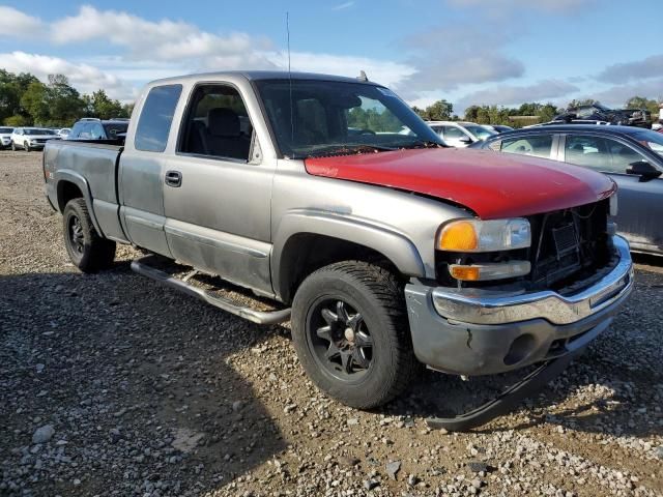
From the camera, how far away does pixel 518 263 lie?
270cm

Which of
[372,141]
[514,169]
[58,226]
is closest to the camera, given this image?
[514,169]

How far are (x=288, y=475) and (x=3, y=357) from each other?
245cm

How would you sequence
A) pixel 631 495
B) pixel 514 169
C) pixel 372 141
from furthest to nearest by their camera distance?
pixel 372 141 → pixel 514 169 → pixel 631 495

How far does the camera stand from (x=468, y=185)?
2732 millimetres

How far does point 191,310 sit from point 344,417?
2.13 meters

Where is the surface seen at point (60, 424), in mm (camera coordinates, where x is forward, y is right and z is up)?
(3137, -1523, -987)

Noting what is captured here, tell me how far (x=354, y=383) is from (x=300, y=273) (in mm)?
793

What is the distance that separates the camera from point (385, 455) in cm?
288

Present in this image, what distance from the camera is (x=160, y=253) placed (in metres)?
4.60

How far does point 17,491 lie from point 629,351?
12.6 feet

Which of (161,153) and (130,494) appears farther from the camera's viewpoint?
(161,153)

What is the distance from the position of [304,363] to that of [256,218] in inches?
37.6

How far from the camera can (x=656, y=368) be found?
371cm

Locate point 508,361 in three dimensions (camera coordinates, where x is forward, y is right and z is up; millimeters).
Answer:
(2672, 846, -543)

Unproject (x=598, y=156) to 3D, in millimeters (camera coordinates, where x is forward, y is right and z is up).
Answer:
(6523, 3119, 1072)

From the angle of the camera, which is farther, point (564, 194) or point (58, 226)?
point (58, 226)

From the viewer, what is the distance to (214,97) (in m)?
4.21

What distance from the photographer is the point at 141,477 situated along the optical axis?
2.70 metres

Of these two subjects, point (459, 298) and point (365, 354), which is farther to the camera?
point (365, 354)

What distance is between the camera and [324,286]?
3158mm

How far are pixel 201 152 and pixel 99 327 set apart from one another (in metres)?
1.65

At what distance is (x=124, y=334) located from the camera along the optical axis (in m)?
4.39
